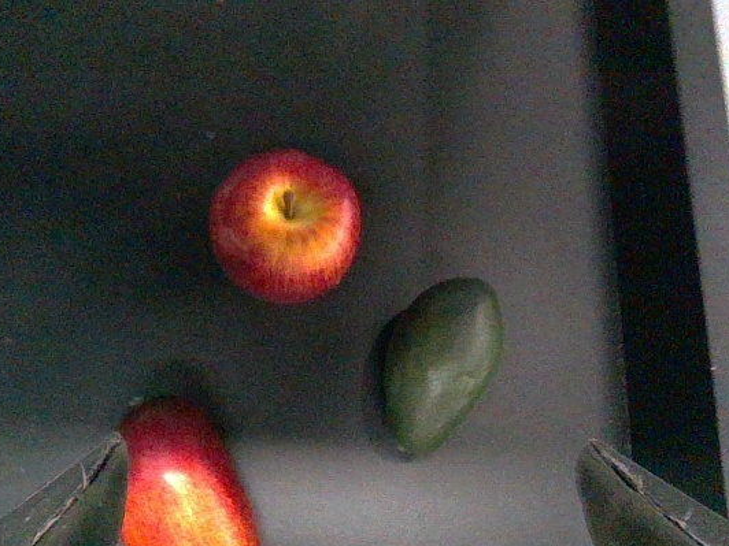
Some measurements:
Q1. What width must the gripper clear to close on the apple at (284,226)?
A1. I'd put it at 0.082 meters.

